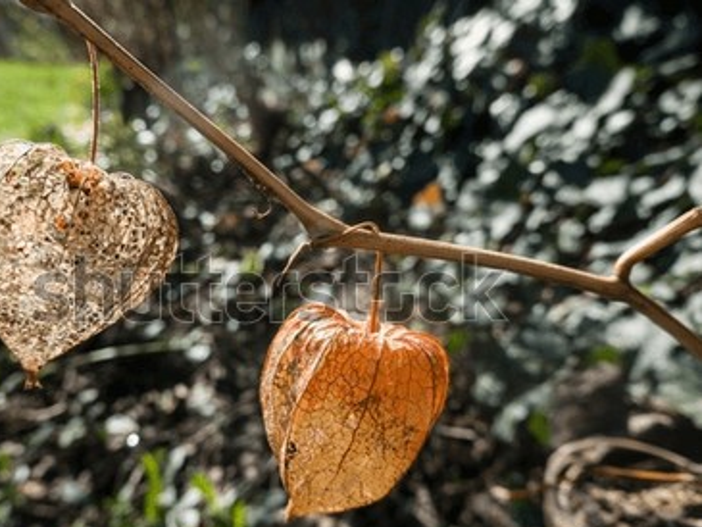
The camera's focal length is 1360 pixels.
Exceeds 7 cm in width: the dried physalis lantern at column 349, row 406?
No.
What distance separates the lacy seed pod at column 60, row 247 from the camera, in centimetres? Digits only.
28.2
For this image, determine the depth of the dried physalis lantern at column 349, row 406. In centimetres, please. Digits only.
27.6
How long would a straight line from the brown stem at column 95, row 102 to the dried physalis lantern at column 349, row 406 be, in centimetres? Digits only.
7.9
